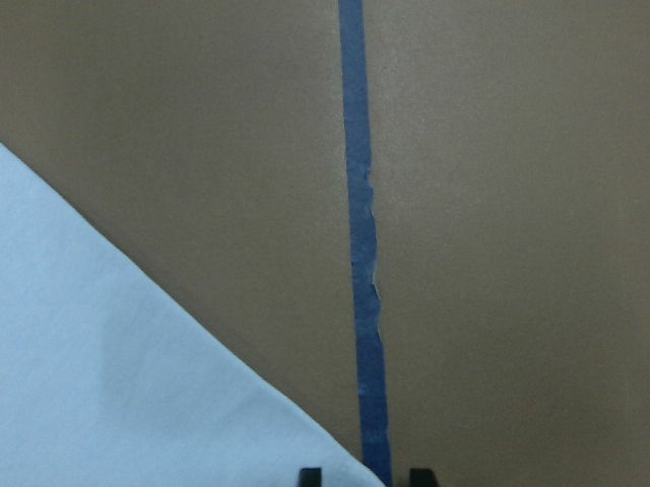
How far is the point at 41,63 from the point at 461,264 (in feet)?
0.63

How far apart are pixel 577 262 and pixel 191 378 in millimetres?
149

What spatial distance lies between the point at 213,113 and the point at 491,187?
0.378 feet

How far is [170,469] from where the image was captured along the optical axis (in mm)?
162

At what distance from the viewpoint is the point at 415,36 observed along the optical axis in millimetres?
197

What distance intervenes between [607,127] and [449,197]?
71mm

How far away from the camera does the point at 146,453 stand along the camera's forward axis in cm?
16.4

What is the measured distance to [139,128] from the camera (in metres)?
0.19

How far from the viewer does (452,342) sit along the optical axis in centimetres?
17.2

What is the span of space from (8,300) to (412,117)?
0.17 m

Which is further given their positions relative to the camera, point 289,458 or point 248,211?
point 248,211

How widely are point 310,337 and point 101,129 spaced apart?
0.12m

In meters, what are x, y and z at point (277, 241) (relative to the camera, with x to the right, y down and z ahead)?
(-0.019, 0.000, 0.181)

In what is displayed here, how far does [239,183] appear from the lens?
18.6 centimetres

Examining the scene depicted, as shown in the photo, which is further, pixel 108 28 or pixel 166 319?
pixel 108 28

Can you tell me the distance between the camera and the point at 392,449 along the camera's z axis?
0.17 m

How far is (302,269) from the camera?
0.18m

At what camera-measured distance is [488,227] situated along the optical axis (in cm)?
18.0

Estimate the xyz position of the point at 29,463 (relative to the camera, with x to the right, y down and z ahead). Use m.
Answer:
(-0.105, 0.078, 0.165)

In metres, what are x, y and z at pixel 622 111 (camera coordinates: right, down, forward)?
(0.119, -0.053, 0.188)
